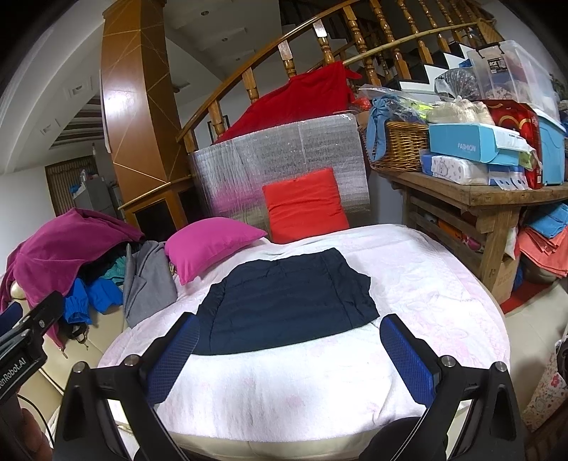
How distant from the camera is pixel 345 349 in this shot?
1.396 feet

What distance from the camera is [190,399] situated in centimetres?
37.4

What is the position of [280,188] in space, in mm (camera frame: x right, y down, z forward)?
(-41, -338, 1172)

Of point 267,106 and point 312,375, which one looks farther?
point 267,106

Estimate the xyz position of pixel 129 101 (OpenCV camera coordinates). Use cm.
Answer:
(-90.6, -84.9, 77.5)

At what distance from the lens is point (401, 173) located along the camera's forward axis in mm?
807

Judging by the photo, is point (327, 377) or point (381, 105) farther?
point (381, 105)

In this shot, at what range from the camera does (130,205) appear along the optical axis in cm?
102.4

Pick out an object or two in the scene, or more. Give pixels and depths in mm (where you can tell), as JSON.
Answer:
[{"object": "wooden desk", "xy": [479, 197]}, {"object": "blanket", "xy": [301, 390], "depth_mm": 365}, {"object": "garment", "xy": [287, 301], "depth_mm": 532}, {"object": "basket", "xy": [401, 145], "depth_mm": 713}]

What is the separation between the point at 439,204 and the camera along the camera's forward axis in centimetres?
90.9

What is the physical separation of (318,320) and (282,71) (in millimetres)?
4504

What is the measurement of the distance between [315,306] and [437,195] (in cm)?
56.0

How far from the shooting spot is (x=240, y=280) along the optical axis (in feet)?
2.153

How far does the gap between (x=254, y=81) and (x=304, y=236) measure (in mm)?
971

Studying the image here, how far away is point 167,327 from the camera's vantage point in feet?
2.089

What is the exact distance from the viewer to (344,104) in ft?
3.153

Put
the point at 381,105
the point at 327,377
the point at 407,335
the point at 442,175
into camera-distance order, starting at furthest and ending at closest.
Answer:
the point at 381,105 > the point at 442,175 > the point at 327,377 > the point at 407,335

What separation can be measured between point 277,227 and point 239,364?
764mm
